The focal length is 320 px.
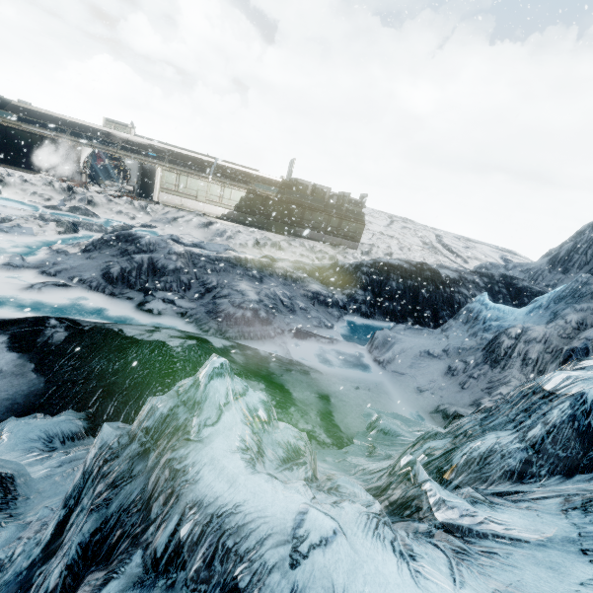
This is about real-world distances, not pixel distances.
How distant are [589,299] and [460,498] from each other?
10.2 metres

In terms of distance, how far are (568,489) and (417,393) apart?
7.84m

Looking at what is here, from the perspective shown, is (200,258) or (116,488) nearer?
(116,488)

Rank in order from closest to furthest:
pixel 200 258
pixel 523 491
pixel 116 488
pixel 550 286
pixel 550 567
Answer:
pixel 550 567 → pixel 116 488 → pixel 523 491 → pixel 200 258 → pixel 550 286

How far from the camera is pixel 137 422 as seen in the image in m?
2.12

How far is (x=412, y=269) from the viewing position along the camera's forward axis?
18721 mm

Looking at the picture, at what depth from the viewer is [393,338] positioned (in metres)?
12.1

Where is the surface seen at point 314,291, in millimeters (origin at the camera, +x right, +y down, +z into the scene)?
(836, -228, 14677)

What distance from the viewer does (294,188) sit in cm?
2842

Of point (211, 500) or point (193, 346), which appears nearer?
point (211, 500)

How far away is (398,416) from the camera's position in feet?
25.6

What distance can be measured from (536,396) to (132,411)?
560 centimetres

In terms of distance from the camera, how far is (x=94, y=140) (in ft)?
98.4

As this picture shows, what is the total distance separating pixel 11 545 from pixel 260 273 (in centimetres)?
1196

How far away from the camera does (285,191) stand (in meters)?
27.5

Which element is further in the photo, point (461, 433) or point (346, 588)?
point (461, 433)

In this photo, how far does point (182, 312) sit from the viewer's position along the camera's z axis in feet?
34.1

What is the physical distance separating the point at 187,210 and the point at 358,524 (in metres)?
28.2

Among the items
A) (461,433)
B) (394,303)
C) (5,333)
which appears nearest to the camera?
(461,433)

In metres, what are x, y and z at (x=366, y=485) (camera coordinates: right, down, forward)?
(0.66, 1.79, 2.97)

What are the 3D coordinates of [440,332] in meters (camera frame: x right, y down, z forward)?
(5.74, 1.41, 12.52)

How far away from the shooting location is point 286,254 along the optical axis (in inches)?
957

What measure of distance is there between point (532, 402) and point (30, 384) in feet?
23.8
